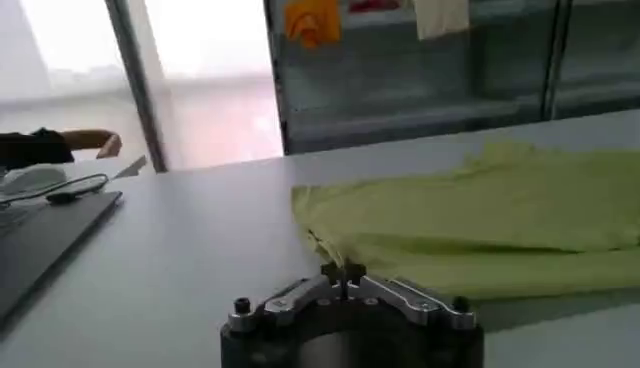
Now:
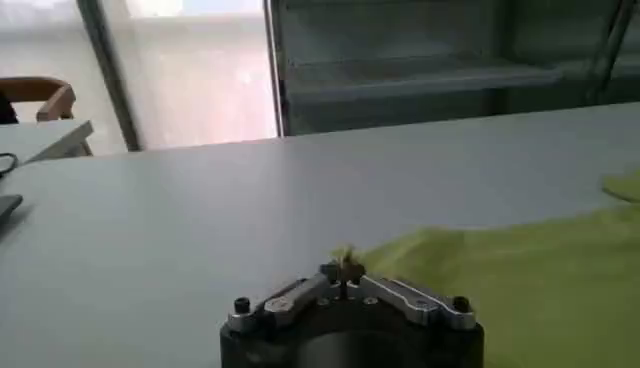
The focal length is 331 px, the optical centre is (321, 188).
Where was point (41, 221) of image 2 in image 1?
[133, 204]
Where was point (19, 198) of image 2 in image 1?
[119, 193]
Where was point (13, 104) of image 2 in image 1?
[72, 151]
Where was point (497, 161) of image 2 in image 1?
[414, 163]
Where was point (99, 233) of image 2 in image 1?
[167, 207]
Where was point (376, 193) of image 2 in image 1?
[330, 182]
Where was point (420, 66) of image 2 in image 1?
[402, 106]
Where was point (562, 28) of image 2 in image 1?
[516, 70]
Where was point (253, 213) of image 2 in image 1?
[255, 195]
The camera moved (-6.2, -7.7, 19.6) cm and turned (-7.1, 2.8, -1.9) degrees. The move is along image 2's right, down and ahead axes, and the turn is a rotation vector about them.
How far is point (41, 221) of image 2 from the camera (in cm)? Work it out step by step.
Same point in image 1: (133, 204)
Lens distortion: small
With the camera's turn undone = (133, 204) rotated by (7.1, -2.8, 1.9) degrees = (111, 156)
Disparity in x = 111 - 41 = 70 px
Pixels from centre = 111 - 321 = -210 px
Depth = (focal length * move right - pixels from centre * move ahead) / disparity = (331 * (-6.2) - (-210) * 19.6) / 70 = (-2052.2 - (-4116)) / 70 = 2063.8 / 70 = 29.5 cm
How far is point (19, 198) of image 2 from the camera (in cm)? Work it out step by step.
Same point in image 1: (119, 193)
Lens distortion: small
With the camera's turn undone = (119, 193) rotated by (7.1, -2.8, 1.9) degrees = (95, 144)
Disparity in x = 95 - 19 = 76 px
Pixels from centre = 95 - 321 = -226 px
Depth = (focal length * move right - pixels from centre * move ahead) / disparity = (331 * (-6.2) - (-226) * 19.6) / 76 = (-2052.2 - (-4429.6)) / 76 = 2377.4 / 76 = 31.3 cm
